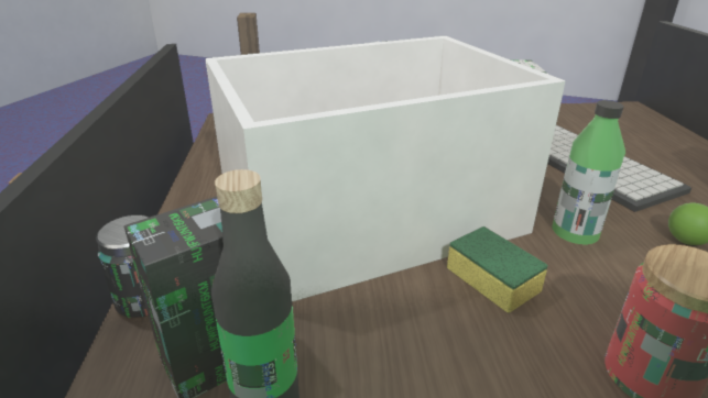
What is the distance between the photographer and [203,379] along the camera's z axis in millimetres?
440

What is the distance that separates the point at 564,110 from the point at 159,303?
98.8 centimetres

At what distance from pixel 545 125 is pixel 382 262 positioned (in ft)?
0.854

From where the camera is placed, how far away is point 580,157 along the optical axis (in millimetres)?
591

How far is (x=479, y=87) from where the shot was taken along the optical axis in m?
0.682

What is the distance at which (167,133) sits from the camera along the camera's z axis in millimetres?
909

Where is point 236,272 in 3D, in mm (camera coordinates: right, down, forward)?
(-83, 51, 338)

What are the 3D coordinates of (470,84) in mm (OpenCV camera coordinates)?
(176, -174, 700)

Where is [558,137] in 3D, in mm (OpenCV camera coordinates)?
(395, -119, 901)

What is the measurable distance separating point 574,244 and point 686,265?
0.805 feet

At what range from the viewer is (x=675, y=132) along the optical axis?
0.968 meters

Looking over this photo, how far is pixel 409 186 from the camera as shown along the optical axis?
0.534 m

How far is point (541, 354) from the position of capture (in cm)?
48.7

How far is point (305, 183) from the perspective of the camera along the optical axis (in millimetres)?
477

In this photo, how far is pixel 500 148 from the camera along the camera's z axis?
56.1 cm

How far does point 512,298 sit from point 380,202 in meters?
0.178

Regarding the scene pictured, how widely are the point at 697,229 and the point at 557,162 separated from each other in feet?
0.823
